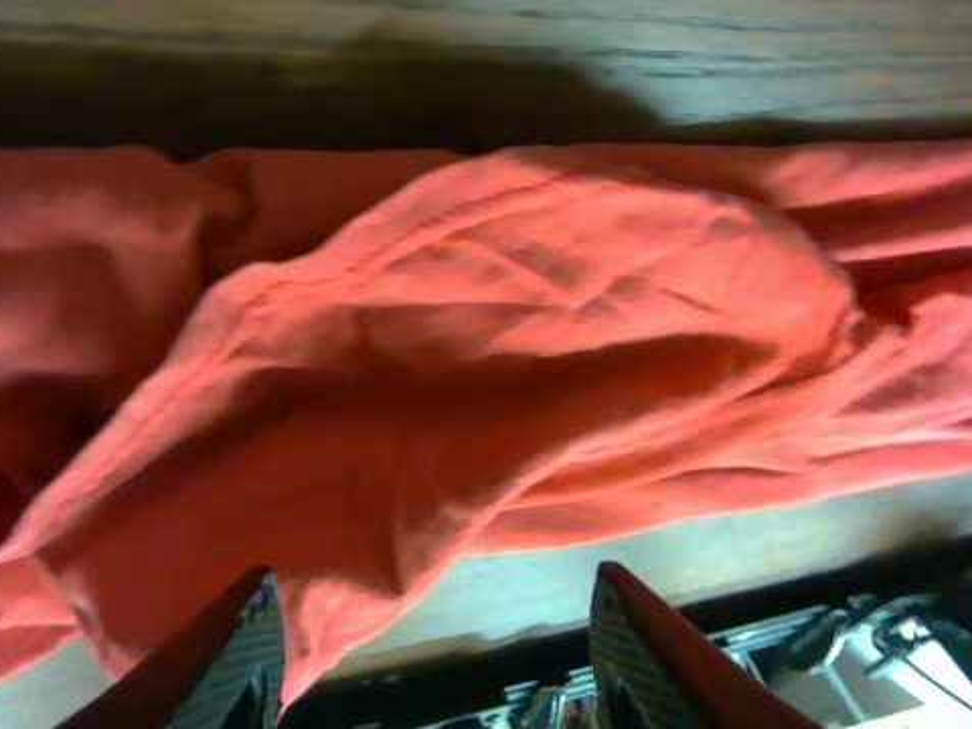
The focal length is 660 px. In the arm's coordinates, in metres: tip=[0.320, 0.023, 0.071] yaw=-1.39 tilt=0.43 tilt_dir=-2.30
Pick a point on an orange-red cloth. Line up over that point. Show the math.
Orange-red cloth: at (355, 365)
Spot straight below the gripper: (352, 302)
Offset right in the image ~ -0.001 m
Offset up in the image ~ -0.021 m
Image right, in the arm's axes = (cos(yaw), sin(yaw)) = (cos(-1.39), sin(-1.39)) = (0.180, -0.984)
Image up, in the arm's axes = (-sin(yaw), cos(yaw)) = (0.984, 0.180)
Move = offset right * image right + offset up * image up = -0.001 * (0.180, -0.984) + (-0.021) * (0.984, 0.180) = (-0.021, -0.003) m
Goal = tip + move = (0.320, 0.023) + (-0.021, -0.003) = (0.299, 0.020) m
Distance to move = sqrt((-0.021)**2 + (-0.003)**2) = 0.021 m
Lined up before moving (within 0.02 m)? 0.021 >= 0.02, so no
